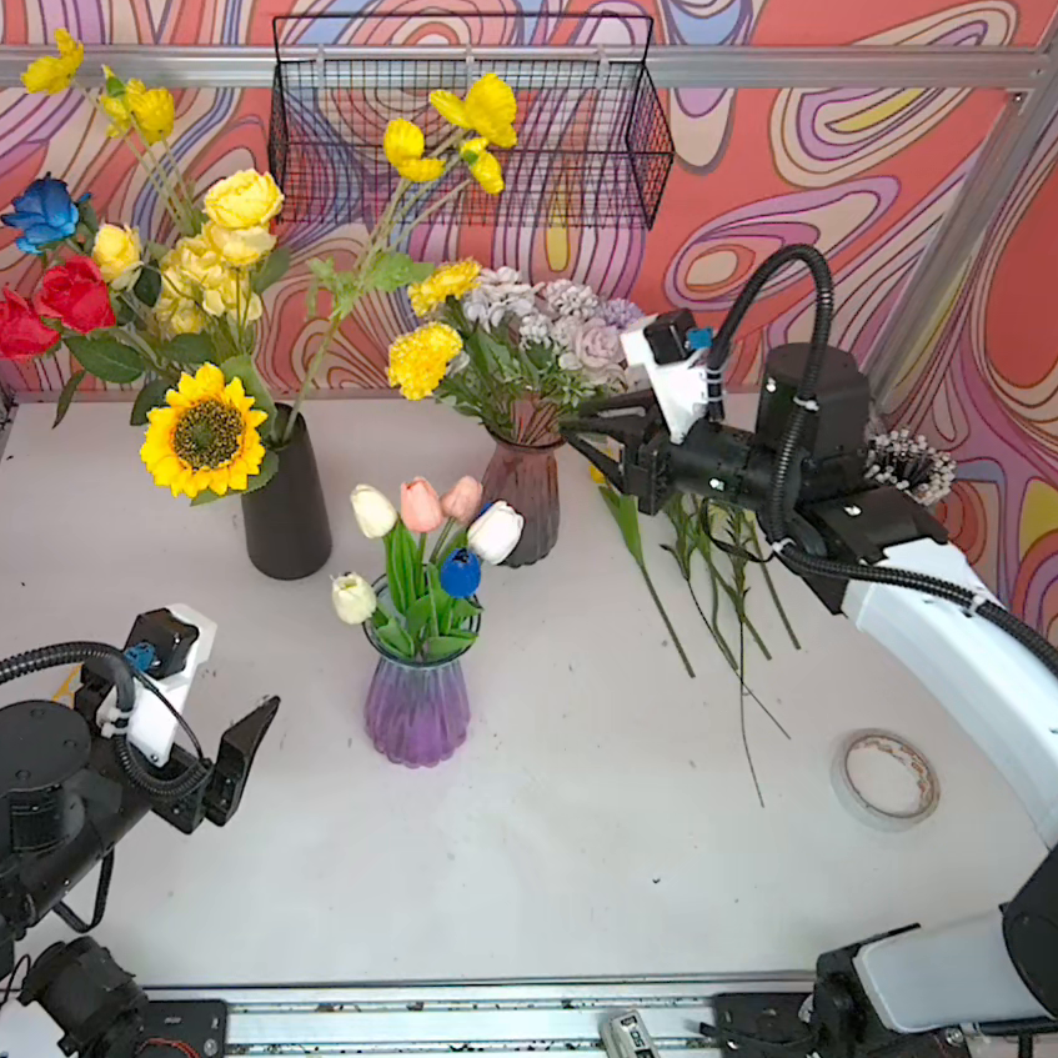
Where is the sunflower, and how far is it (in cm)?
(201, 442), 66.7 cm
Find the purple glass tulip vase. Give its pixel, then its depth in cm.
(415, 718), 96.5 cm
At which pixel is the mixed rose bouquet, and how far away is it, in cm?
(103, 309), 69.4 cm
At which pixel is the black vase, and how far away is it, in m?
(281, 540), 1.032 m
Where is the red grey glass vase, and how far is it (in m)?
(520, 474), 0.970 m
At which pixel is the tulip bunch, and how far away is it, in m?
(435, 545), 0.774 m
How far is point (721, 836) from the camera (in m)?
0.861
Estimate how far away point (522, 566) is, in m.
1.048
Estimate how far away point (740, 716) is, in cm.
94.0
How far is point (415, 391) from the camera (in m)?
0.796
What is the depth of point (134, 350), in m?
0.751
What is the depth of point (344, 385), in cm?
126.2
